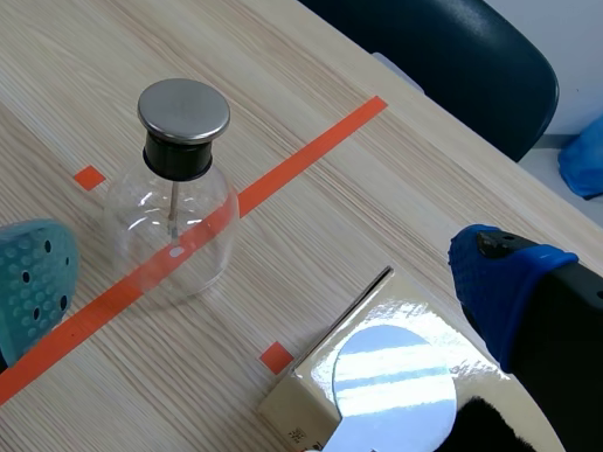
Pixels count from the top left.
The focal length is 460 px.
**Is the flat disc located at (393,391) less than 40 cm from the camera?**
yes

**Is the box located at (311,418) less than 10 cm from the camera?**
no

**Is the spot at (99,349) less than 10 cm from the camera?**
no

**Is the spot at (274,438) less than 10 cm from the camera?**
no

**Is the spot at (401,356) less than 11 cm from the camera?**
no

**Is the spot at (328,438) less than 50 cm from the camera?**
yes

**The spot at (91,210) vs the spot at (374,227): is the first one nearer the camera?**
yes

